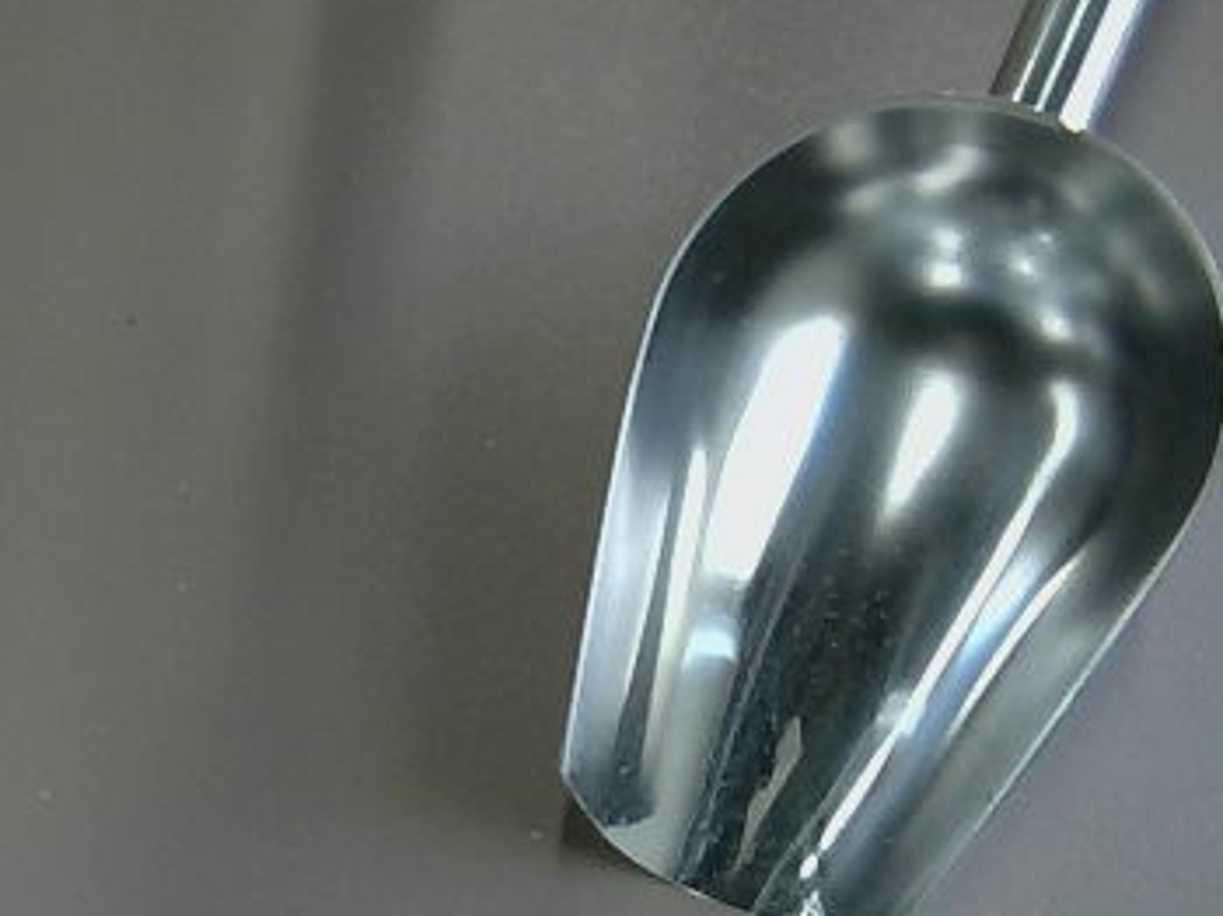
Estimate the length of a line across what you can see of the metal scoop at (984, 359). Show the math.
Physical span ≈ 9.6 cm
Endpoints: (663, 280), (1222, 419)
Apparent span = √((1222 - 663)² + (419 - 280)²) = 576 px
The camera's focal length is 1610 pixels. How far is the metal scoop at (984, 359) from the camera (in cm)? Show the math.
Distance = focal length × physical span / apparent span = 1610 × 9.6 / 576 = 26.8 cm
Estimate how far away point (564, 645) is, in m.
0.316
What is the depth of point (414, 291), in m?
0.323
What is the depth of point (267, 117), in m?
0.329
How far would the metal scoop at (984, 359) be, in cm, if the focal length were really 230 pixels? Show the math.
Distance = focal length × physical span / apparent span = 230 × 9.6 / 576 = 3.8 cm
